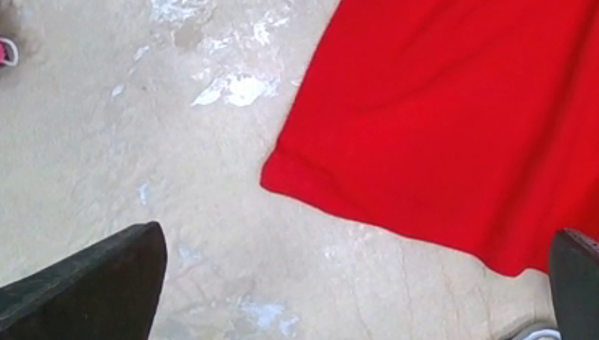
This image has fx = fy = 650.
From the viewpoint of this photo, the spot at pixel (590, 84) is 284 millimeters away.
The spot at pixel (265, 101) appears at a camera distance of 311 millimeters.
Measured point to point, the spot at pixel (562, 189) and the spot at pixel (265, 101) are 149 millimeters apart.
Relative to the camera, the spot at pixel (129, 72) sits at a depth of 314 millimeters.
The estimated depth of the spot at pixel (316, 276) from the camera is 343 millimeters.
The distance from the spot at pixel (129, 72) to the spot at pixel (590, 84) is 216 millimeters.
